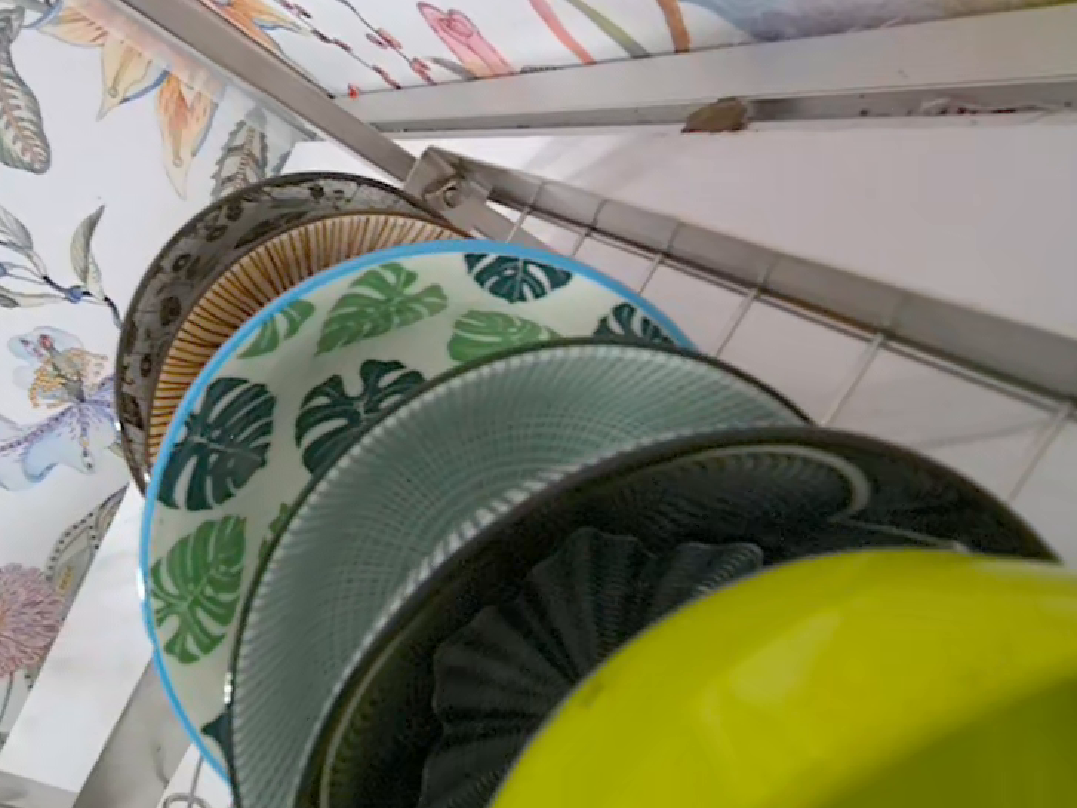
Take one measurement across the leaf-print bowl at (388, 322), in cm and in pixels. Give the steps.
Real span ≈ 10.7 cm
Edge pixels: (153, 631), (548, 253)
Apparent span = √((548 − 153)² + (631 − 253)²) = 547 px
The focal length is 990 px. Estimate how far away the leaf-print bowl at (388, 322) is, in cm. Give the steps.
Depth = focal length × real span / apparent span = 990 × 10.7 / 547 = 19.4 cm
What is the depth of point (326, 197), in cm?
26.1
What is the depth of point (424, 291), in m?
0.203
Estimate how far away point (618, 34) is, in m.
0.415
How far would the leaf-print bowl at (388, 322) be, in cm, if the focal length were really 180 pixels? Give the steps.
Depth = focal length × real span / apparent span = 180 × 10.7 / 547 = 3.5 cm
